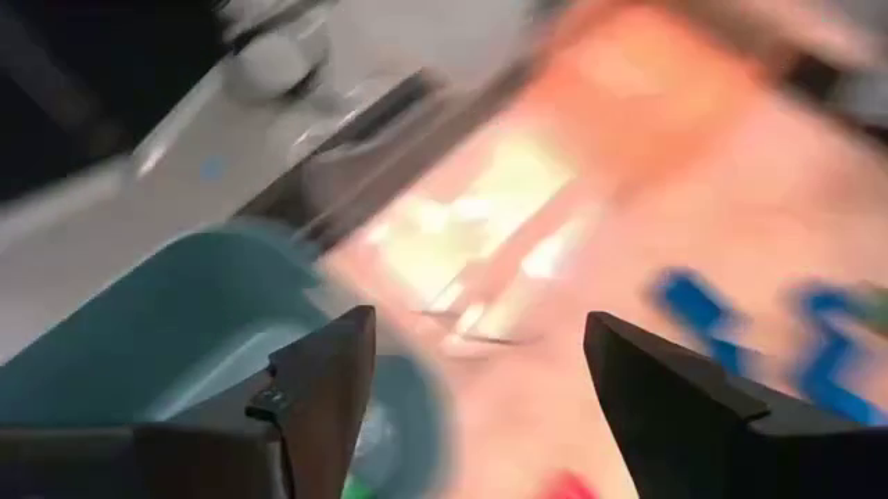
How far in the gripper's pointing direction does the teal bin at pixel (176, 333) lie beyond the fingertips?
Approx. 14.9 cm.

Identify whether the teal bin is left or right of the gripper in the image.
Left.

